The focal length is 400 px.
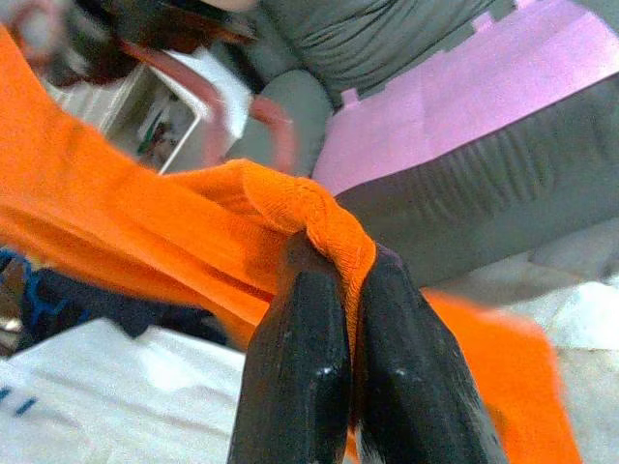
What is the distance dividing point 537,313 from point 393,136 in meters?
0.508

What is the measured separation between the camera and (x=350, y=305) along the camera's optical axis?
71 millimetres

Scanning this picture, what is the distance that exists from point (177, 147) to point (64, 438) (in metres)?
0.671

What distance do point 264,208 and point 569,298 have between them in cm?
94.8

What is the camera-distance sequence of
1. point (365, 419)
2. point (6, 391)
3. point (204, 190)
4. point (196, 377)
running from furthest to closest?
point (196, 377)
point (6, 391)
point (204, 190)
point (365, 419)

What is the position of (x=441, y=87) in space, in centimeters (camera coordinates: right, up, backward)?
(27.6, 30.6, -82.8)

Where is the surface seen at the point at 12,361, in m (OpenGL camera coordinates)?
(-0.487, -0.212, -0.632)

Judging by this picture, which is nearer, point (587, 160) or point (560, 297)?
point (587, 160)

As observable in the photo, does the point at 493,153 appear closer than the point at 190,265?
No

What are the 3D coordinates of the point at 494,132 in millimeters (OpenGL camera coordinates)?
(303, 162, -643)

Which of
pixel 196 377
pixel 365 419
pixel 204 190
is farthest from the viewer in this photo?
pixel 196 377

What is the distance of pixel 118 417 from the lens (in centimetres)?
69.1

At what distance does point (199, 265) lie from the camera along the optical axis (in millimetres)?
119

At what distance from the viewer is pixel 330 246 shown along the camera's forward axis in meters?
0.075

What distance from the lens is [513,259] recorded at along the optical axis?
3.188 ft

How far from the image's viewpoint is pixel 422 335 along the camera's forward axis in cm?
6.1

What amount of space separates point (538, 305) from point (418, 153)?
466 mm

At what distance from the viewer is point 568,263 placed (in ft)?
2.894

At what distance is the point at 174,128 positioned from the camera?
3.537 ft

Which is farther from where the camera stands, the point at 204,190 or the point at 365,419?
the point at 204,190

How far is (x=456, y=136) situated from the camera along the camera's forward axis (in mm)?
683

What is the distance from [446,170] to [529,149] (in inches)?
5.42

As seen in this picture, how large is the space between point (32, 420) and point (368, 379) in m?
0.816
